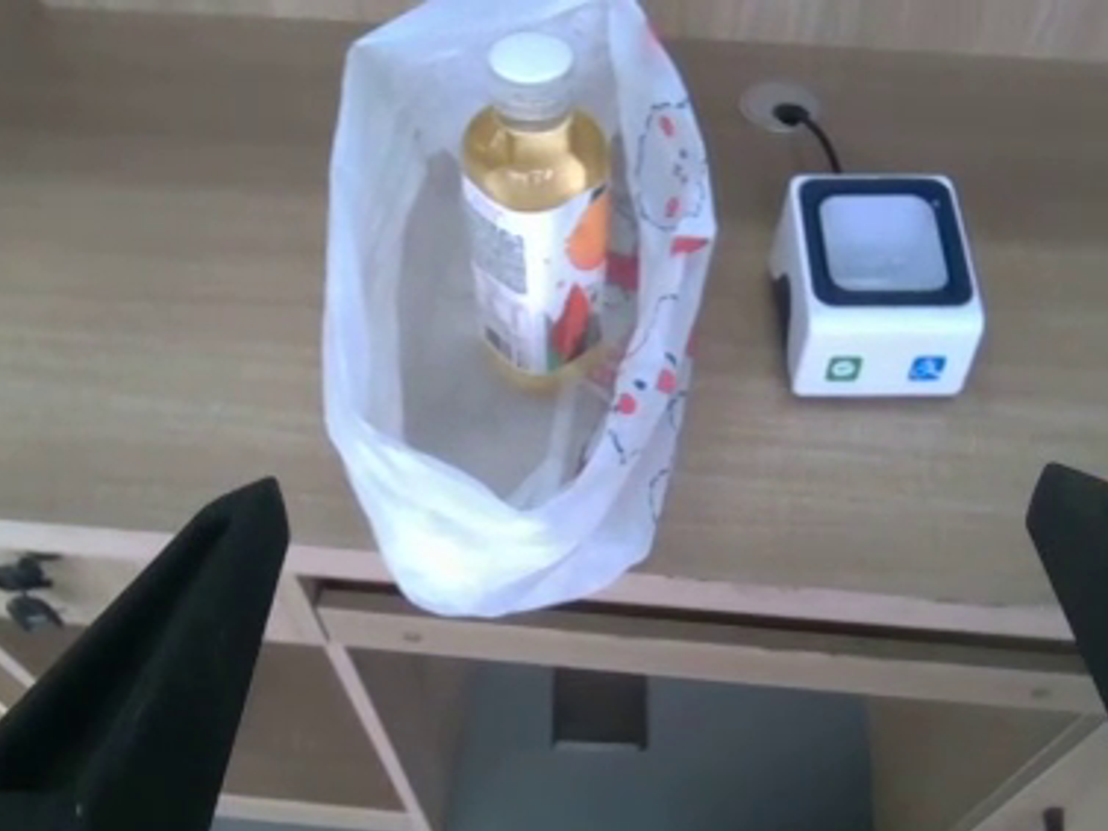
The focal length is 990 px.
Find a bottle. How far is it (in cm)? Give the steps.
Position in the image: (536, 148)
Edges: (465, 213), (608, 206)
Apparent size = √((608 - 465)² + (213 - 206)²) = 143 px
Actual size ≈ 6.6 cm
Depth = focal length · actual size / apparent size = 990 · 6.6 / 143 = 45.7 cm
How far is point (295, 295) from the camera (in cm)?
57.6
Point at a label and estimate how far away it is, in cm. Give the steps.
Position in the image: (542, 251)
Edges: (473, 276), (599, 281)
Apparent size = √((599 - 473)² + (281 - 276)²) = 126 px
Actual size ≈ 6.2 cm
Depth = focal length · actual size / apparent size = 990 · 6.2 / 126 = 48.7 cm
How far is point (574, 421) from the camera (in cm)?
51.8
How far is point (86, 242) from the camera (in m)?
0.600
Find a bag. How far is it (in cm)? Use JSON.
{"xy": [527, 538], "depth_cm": 40.7}
